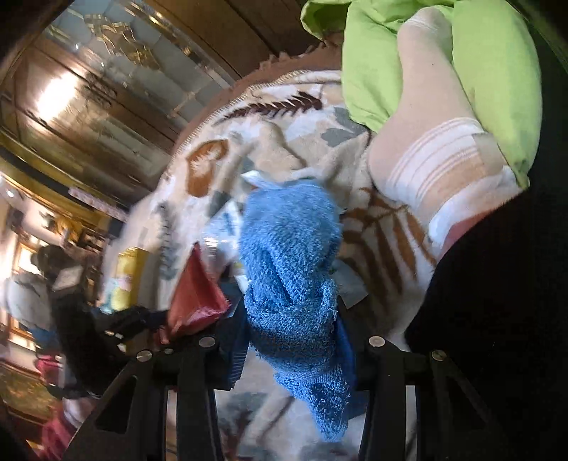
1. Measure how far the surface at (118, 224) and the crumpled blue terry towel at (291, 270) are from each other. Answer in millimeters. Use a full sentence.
The actual distance between the surface at (118, 224) and the crumpled blue terry towel at (291, 270) is close to 2853 mm.
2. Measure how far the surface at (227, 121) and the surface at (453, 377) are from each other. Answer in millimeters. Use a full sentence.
The actual distance between the surface at (227, 121) and the surface at (453, 377) is close to 436 mm.
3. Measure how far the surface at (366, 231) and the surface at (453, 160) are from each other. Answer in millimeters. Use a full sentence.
The actual distance between the surface at (366, 231) and the surface at (453, 160) is close to 90 mm.
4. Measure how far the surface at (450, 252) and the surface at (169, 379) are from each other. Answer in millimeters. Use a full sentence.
The actual distance between the surface at (450, 252) and the surface at (169, 379) is close to 144 mm.
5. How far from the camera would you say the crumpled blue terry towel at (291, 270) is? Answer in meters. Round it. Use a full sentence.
The estimated depth of the crumpled blue terry towel at (291, 270) from the camera is 0.10 m.
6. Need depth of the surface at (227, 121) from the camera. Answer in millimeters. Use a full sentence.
The depth of the surface at (227, 121) is 344 mm.
